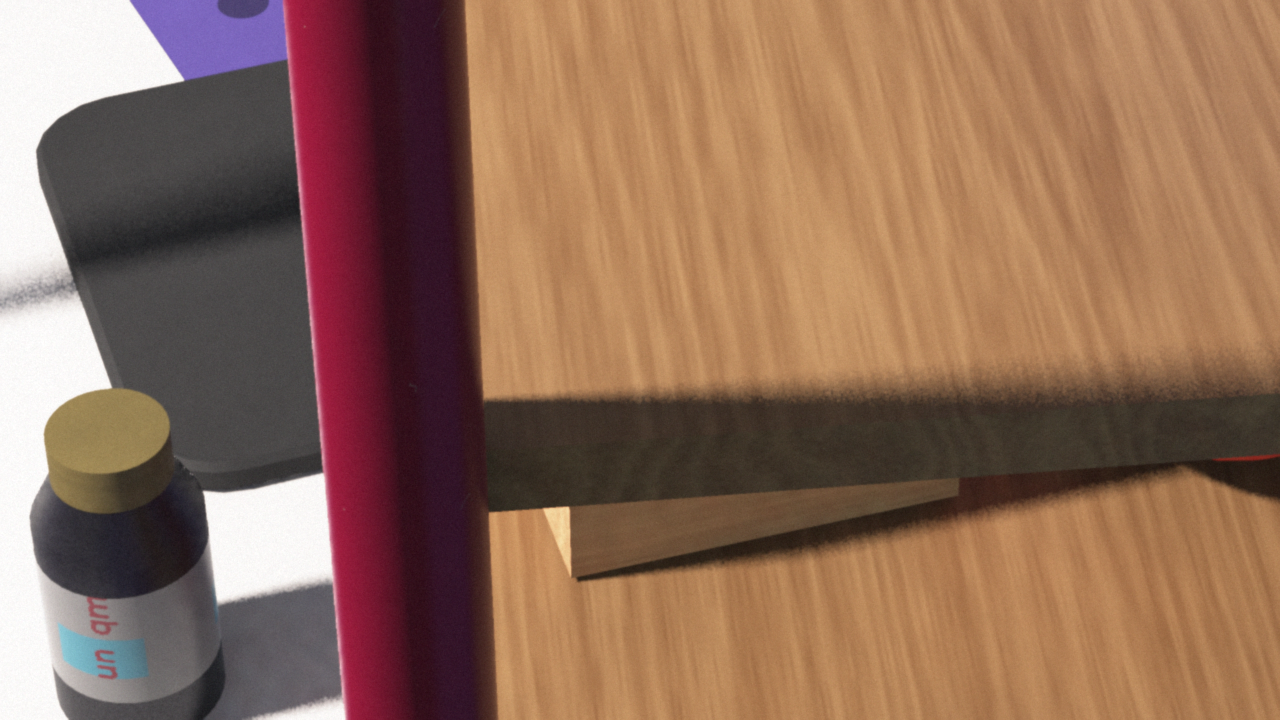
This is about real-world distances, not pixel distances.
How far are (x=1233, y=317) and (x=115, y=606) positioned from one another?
0.456m

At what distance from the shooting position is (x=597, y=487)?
1.618 feet

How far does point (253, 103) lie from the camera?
1.117 metres

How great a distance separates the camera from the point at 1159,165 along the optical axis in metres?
0.530

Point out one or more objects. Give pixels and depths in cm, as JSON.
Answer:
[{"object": "bottle", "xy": [125, 565], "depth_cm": 89.9}]

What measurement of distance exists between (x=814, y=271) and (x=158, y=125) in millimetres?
621

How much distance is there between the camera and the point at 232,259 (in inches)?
41.86

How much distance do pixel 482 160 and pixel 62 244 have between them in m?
0.564

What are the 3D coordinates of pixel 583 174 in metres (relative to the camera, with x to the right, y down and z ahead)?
(-0.008, -0.026, 0.529)

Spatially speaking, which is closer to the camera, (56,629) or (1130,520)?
(1130,520)

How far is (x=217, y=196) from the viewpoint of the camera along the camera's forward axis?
108.4cm

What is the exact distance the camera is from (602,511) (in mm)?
707

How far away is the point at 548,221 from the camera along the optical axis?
1.711ft

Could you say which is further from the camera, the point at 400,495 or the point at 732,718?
the point at 732,718

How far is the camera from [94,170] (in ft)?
3.587

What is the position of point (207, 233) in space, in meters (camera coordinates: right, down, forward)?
(-0.123, -0.036, 1.072)

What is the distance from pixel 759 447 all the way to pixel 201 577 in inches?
17.59
